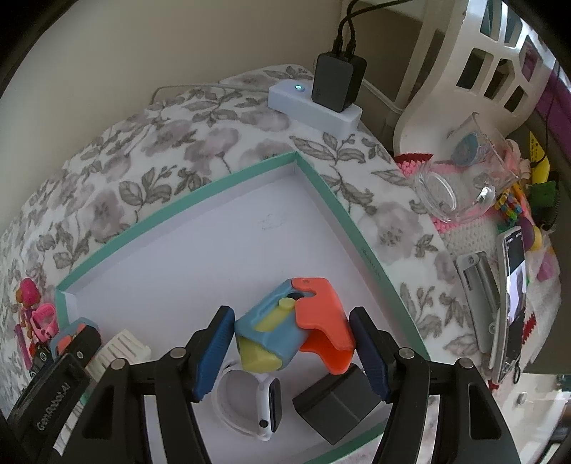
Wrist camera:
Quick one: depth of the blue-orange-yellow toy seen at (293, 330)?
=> That's 4.0 inches.
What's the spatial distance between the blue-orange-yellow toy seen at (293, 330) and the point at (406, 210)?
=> About 6.9 inches.
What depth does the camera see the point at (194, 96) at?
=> 10.3 inches from the camera.
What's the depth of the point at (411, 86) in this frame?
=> It's about 8.3 inches away.
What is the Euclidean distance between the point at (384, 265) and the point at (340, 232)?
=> It comes to 2.0 inches.
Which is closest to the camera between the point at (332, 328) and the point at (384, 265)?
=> The point at (332, 328) is closer to the camera.
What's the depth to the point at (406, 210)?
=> It's 7.9 inches away.
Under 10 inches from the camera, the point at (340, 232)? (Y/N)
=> Y.
